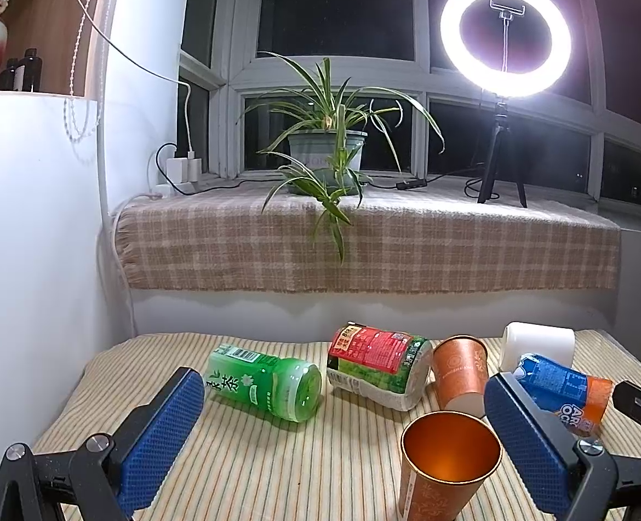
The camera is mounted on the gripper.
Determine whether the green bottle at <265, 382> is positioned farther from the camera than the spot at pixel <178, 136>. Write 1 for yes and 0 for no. 0
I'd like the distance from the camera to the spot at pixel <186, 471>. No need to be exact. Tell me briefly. About 24 cm from the camera.
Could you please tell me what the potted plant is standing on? The cloth-covered window sill
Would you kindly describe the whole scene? Several items, including a green bottle, a red-and-green container, paper cups and a blue-and-orange package, are spread out in front of a gripper with blue pads. Behind them, a potted plant and a lit ring light on a tripod stand by dark windows.
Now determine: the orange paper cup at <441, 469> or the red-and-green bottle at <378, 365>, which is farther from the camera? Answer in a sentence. The red-and-green bottle sits farther back.
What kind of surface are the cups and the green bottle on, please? They are on a surface covered with a striped cloth.
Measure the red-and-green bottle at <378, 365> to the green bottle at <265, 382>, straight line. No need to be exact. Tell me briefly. Somewhere around 11 cm.
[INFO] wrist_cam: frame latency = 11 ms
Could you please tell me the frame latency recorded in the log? The recorded frame latency is 11 ms.
